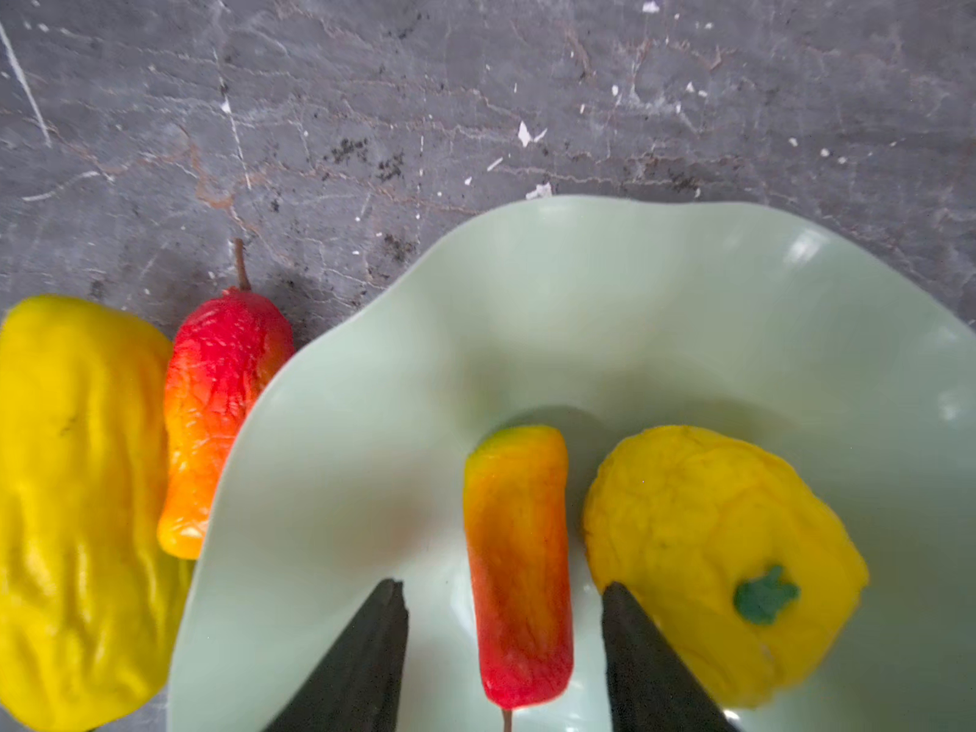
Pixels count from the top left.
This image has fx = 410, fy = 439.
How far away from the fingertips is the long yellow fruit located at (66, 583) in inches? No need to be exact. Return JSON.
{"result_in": 5}
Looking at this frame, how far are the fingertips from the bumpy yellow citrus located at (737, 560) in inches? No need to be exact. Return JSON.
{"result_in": 2}
